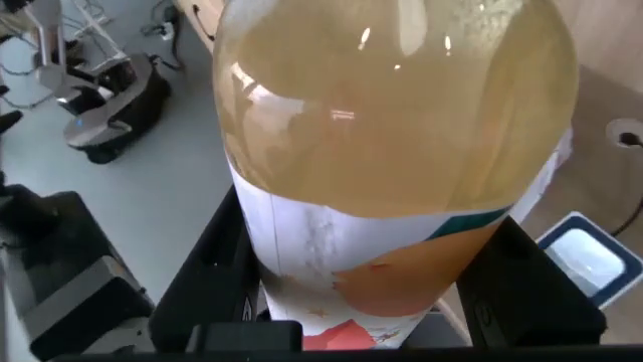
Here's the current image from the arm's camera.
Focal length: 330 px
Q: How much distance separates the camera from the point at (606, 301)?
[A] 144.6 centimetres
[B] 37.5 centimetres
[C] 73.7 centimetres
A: B
